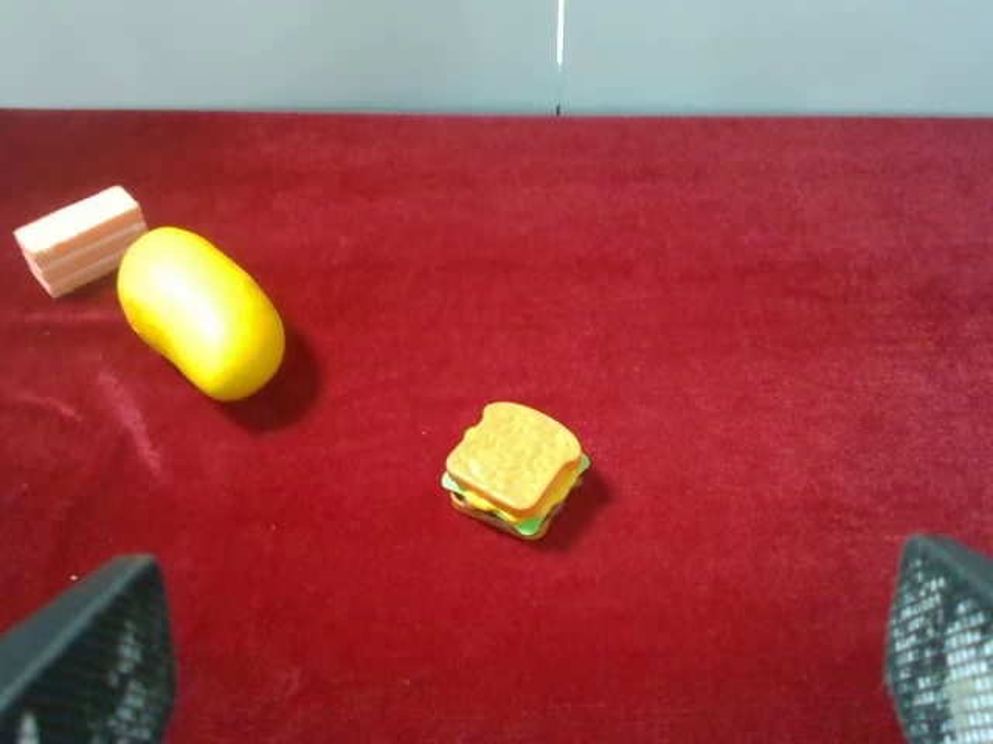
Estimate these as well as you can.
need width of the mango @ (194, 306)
approximately 5.8 cm
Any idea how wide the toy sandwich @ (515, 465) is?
approximately 5.4 cm
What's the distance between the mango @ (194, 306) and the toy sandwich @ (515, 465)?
approximately 17.7 cm
